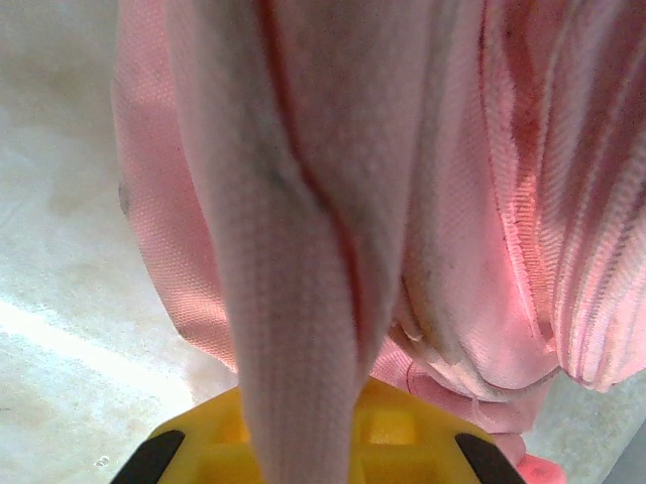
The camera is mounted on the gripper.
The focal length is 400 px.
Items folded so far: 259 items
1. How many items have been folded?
259 items
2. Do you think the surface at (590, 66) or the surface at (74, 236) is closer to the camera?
The surface at (590, 66).
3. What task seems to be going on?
The gripper seems to be handling a piece of pink fabric.
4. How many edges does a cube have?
12 edges
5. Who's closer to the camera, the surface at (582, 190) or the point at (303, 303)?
The point at (303, 303).
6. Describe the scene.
Pink textured fabric with folds and ribbed or stitched strips fills much of a close-up view, over a pale, mottled surface. One fold hangs in front of a yellow gripper with dark tips at the bottom edge. A bright streak of light crosses the surface on the left.
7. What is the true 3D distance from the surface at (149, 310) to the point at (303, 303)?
Approximately 10.9cm.
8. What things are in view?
Pink fabric, yellow gripper with dark tips, pale mottled surface
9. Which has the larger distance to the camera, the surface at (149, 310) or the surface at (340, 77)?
The surface at (149, 310).
